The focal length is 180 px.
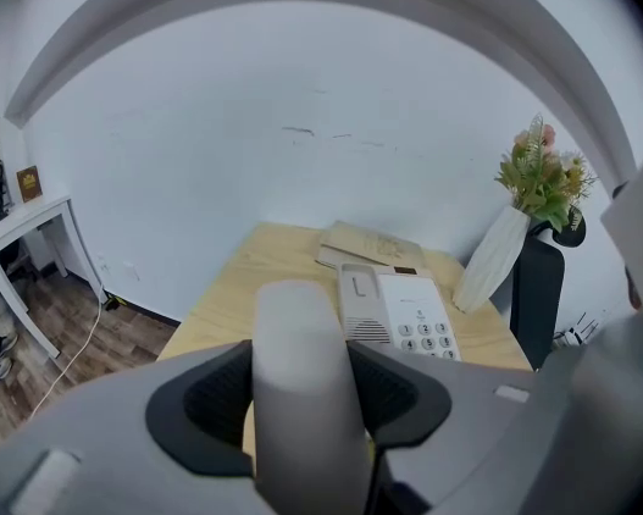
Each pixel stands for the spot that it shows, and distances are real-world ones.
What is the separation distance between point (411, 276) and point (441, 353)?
0.393ft

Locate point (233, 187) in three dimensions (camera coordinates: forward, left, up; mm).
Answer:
(466, 246, 201)

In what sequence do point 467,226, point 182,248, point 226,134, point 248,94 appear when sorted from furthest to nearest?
point 182,248
point 467,226
point 226,134
point 248,94

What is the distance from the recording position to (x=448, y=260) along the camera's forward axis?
1.680 feet

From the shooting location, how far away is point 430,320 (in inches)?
9.12

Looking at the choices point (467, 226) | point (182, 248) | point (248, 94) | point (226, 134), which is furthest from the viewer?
point (182, 248)

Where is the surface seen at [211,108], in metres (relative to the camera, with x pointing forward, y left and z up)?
(0.349, 0.278, 0.395)

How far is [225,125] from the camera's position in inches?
14.82

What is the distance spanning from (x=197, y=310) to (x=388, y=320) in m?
0.270

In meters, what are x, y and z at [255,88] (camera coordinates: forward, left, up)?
(0.333, 0.150, 0.413)

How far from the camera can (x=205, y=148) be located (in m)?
0.405

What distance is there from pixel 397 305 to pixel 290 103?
47.9 centimetres

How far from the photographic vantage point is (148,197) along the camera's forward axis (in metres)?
0.471

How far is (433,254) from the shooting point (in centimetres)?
52.3

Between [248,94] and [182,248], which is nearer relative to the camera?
[248,94]

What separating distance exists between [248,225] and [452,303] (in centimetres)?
56.6

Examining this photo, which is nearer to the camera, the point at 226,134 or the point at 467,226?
the point at 226,134

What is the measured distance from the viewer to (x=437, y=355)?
19.9 cm

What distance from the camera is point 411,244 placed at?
17.43 inches

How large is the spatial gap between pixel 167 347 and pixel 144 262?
769 millimetres

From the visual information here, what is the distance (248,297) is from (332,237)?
0.213m

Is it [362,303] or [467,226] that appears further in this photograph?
[467,226]

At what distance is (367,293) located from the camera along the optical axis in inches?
9.78
